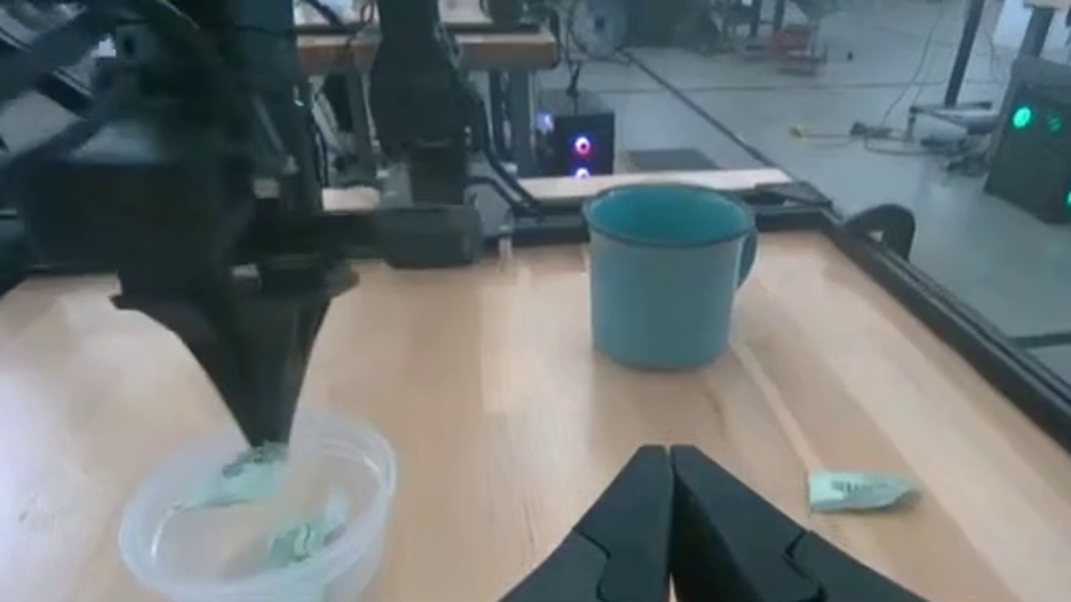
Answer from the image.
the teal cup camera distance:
16.0 inches
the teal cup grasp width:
4.1 inches
